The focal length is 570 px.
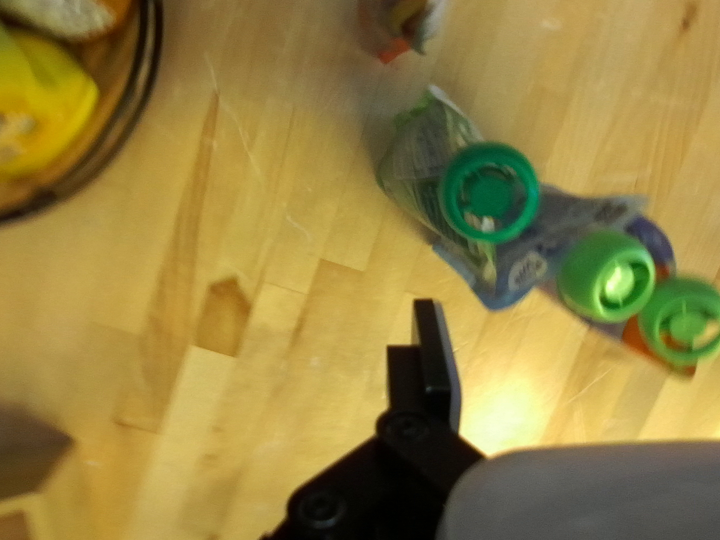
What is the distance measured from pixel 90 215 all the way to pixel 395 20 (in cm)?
19.6

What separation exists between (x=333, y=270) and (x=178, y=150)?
110 mm

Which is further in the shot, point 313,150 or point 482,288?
point 313,150

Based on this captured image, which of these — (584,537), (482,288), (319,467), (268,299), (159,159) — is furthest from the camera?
(319,467)

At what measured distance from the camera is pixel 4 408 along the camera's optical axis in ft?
1.08

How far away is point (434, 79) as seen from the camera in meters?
0.33

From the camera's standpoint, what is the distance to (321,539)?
90mm

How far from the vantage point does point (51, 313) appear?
1.062 ft

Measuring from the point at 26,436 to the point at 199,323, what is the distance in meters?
0.12

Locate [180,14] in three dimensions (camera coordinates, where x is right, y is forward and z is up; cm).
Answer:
(-9.5, 30.4, 13.5)

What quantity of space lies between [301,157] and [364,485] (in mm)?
251

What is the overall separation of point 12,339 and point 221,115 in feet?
0.57

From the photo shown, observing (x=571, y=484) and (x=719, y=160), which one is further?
(x=719, y=160)

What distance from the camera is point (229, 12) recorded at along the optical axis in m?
0.31

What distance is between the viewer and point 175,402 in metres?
0.34

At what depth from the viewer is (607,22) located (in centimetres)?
33.3

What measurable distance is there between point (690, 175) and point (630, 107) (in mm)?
61

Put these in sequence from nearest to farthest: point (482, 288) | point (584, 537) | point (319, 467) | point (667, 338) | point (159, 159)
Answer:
point (584, 537)
point (667, 338)
point (482, 288)
point (159, 159)
point (319, 467)

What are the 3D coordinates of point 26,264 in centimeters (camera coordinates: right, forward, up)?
(-18.5, 31.7, 0.3)

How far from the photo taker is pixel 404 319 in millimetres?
353

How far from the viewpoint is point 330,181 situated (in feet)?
1.08

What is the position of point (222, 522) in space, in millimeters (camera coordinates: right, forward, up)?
(-89, 364, -163)

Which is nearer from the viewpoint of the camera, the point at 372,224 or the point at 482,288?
the point at 482,288
